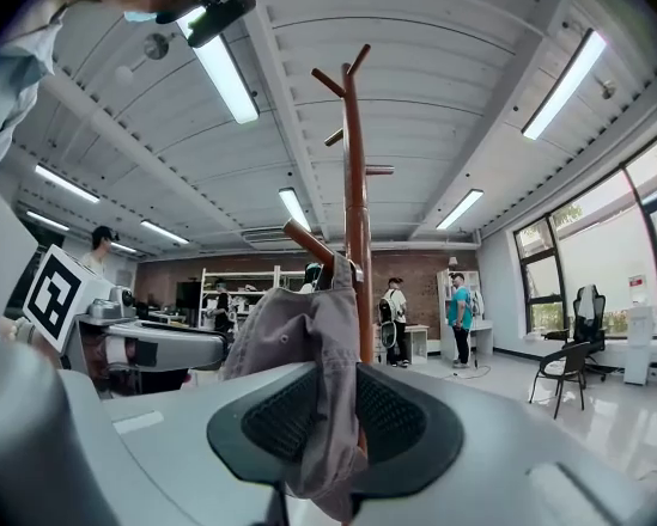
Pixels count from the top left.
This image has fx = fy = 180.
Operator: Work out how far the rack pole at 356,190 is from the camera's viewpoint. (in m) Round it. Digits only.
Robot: 0.24
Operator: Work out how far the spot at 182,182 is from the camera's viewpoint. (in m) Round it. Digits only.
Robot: 2.26
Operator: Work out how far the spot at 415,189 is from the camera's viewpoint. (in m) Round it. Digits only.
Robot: 2.61
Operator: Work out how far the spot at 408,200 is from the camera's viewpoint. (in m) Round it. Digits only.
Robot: 2.89
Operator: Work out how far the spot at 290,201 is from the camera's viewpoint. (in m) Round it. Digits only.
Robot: 2.40
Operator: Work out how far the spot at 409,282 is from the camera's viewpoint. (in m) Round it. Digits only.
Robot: 3.97
